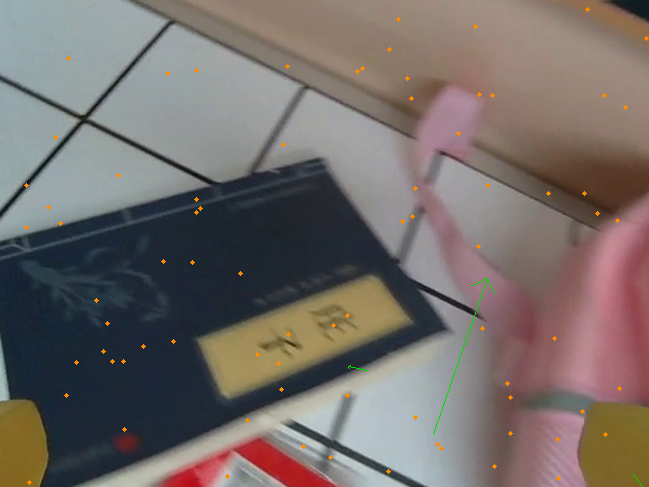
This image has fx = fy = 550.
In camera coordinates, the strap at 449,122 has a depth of 14 inches.
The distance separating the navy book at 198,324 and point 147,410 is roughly 2 inches.
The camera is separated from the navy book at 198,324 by 10 inches.
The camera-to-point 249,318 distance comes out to 10 inches.
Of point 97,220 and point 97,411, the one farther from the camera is point 97,220.
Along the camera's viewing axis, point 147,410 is 9 inches out.
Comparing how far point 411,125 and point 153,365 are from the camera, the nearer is point 153,365.
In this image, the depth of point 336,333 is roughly 10 inches.
